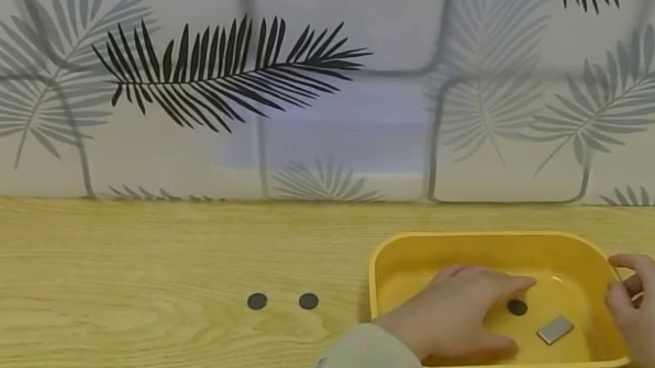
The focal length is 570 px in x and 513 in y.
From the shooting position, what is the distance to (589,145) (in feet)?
2.085

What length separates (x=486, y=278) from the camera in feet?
1.691

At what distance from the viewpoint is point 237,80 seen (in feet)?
1.968

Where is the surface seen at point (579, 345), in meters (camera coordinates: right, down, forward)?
(0.248, 0.176, 0.547)

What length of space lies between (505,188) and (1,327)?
0.553m

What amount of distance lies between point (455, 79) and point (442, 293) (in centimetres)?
24.8

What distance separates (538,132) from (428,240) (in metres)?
0.193

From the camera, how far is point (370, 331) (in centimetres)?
44.4

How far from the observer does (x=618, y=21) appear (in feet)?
1.729

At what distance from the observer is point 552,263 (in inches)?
23.15

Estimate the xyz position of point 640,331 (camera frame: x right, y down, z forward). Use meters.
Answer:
(0.262, 0.137, 0.460)

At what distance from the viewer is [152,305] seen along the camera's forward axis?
59.8 cm

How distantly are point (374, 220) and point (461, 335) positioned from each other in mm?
235

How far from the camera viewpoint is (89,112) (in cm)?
63.7

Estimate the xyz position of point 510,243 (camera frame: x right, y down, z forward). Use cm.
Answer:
(19.3, 6.9, 58.7)

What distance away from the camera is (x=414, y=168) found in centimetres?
65.5
